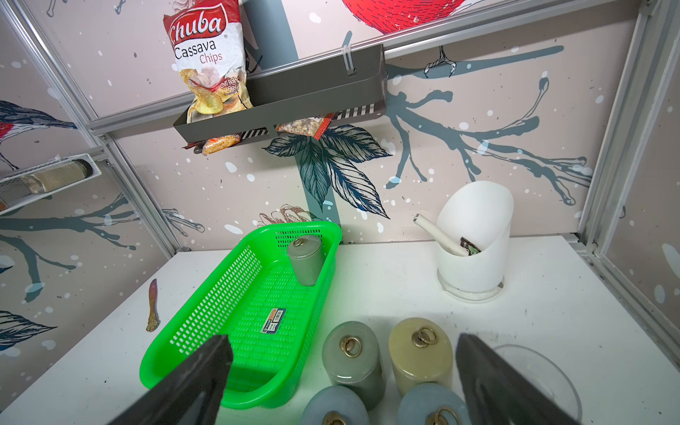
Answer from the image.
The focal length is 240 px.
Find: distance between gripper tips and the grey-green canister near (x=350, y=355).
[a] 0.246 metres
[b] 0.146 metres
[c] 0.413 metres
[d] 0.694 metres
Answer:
[a] 0.246 metres
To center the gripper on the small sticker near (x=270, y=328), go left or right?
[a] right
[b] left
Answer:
[b] left
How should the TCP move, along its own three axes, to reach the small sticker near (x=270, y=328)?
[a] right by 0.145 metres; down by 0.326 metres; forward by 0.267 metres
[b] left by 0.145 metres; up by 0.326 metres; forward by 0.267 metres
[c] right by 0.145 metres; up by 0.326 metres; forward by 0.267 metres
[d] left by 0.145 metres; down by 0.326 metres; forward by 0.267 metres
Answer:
[d] left by 0.145 metres; down by 0.326 metres; forward by 0.267 metres
